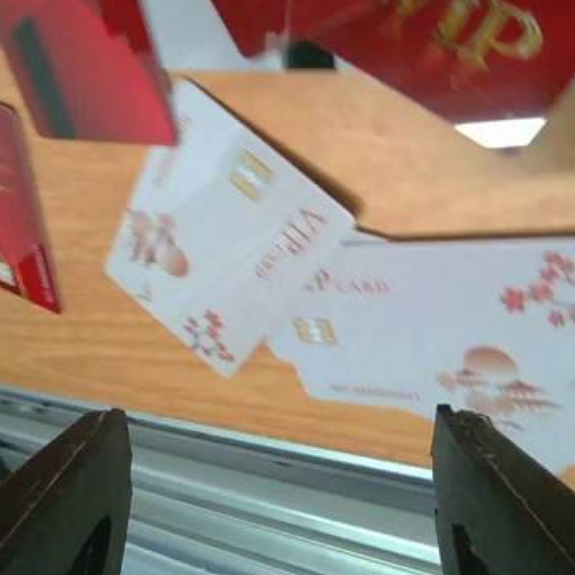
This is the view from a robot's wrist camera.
(1) With 5 in more along my pointing direction, would I still be short of the white card at (225, 232)? Write 1 for yes and 0 for no.
Solution: 0
(2) Is the white card at (225, 232) sitting left or right of the fingertips?
Solution: left
